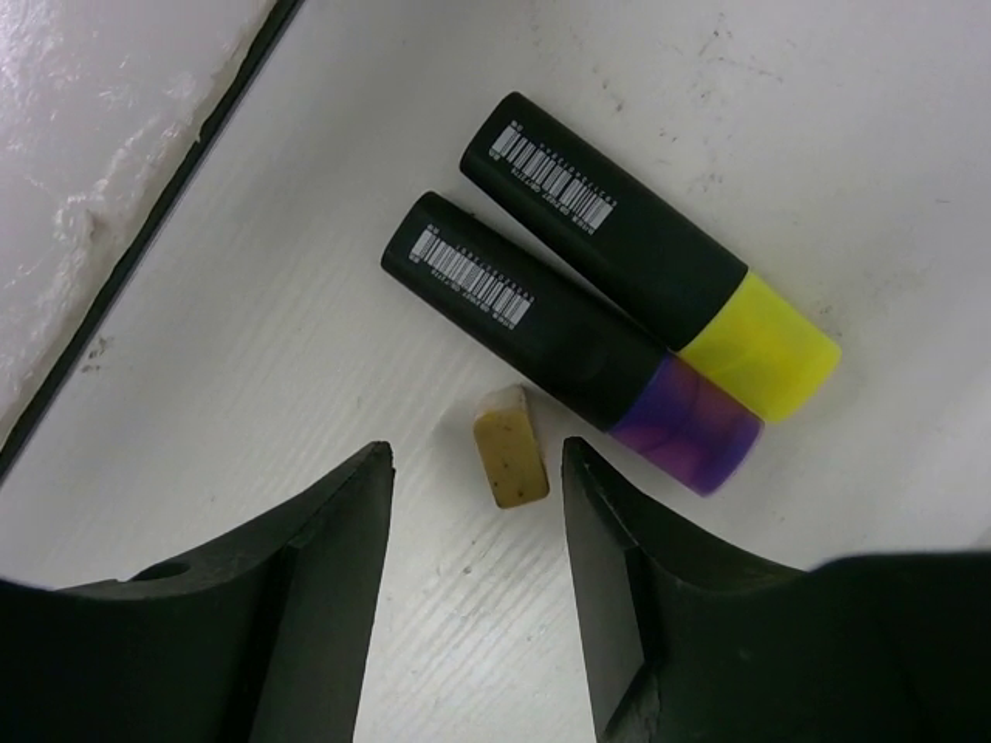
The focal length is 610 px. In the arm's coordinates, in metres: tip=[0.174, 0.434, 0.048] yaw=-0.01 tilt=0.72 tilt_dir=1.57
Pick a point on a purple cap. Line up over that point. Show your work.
Purple cap: pixel (683, 424)
Where the gripper would land: (477, 454)
Error right in the image ≈ 0.051 m
Error up in the image ≈ 0.006 m
Image right, in the arm's axes = (cos(yaw), sin(yaw)) = (cos(-0.01), sin(-0.01)) = (1.000, -0.010)
Image up, in the arm's axes = (-sin(yaw), cos(yaw)) = (0.010, 1.000)
Move = error right × image right + error up × image up = 0.051 × (1.000, -0.010) + 0.006 × (0.010, 1.000) = (0.051, 0.005) m
Goal = tip + move = (0.174, 0.434) + (0.051, 0.005) = (0.225, 0.439) m
Length of the move = √(0.051² + 0.005²) = 0.051 m
Lined up to begin with (within 0.02 m)? 0.051 ≥ 0.02, so no
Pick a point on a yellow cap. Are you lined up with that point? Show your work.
Yellow cap: pixel (759, 349)
Where the gripper would land: (477, 454)
Error right in the image ≈ 0.069 m
Error up in the image ≈ 0.025 m
Image right, in the arm's axes = (cos(yaw), sin(yaw)) = (cos(-0.01), sin(-0.01)) = (1.000, -0.010)
Image up, in the arm's axes = (-sin(yaw), cos(yaw)) = (0.010, 1.000)
Move = error right × image right + error up × image up = 0.069 × (1.000, -0.010) + 0.025 × (0.010, 1.000) = (0.069, 0.024) m
Goal = tip + move = (0.174, 0.434) + (0.069, 0.024) = (0.243, 0.458) m
Length of the move = √(0.069² + 0.024²) = 0.073 m
Lined up (within 0.02 m)? 0.073 ≥ 0.02, so no
